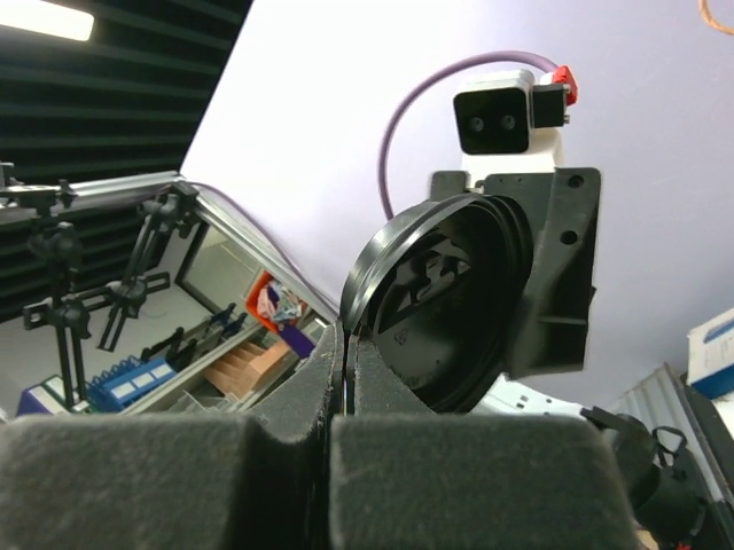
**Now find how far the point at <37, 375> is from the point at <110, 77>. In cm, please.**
176.4 cm

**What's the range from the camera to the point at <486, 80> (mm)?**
255 mm

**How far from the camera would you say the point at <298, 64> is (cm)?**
71.3 cm

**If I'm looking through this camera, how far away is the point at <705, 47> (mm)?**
567 mm

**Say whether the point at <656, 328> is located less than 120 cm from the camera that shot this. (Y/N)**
Y

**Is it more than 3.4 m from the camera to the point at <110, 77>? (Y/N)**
N

